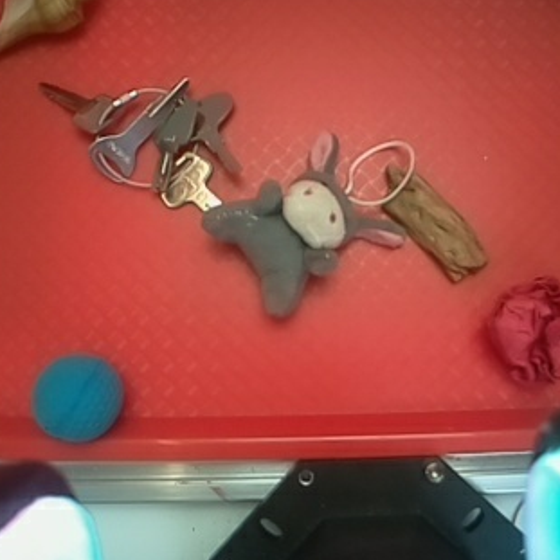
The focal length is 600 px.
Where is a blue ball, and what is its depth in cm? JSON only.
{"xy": [78, 397], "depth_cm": 27.4}
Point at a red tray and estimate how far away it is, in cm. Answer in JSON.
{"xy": [492, 62], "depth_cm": 31.4}
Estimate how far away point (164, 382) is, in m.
0.300
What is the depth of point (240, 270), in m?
0.305
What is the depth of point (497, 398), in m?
0.299
